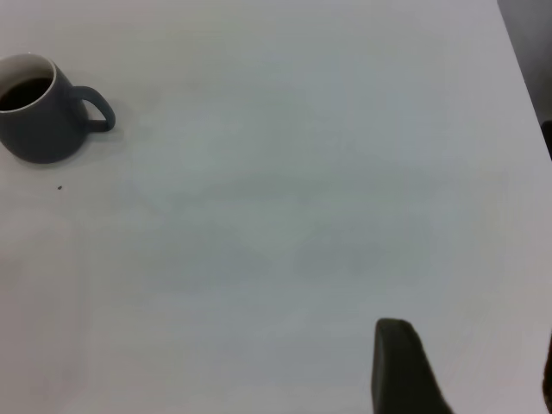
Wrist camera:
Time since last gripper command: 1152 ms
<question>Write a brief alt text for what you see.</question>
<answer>Dark grey mug on a pale tabletop</answer>
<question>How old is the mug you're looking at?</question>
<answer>I can't tell the mug's age from this view.</answer>
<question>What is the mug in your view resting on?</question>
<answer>A pale, smooth tabletop</answer>
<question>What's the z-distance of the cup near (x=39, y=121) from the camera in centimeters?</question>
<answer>Roughly 52.8 centimeters.</answer>
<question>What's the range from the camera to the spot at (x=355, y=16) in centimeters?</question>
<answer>Roughly 68.0 centimeters.</answer>
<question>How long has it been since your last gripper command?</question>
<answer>It has been 1152 ms since my last gripper command.</answer>
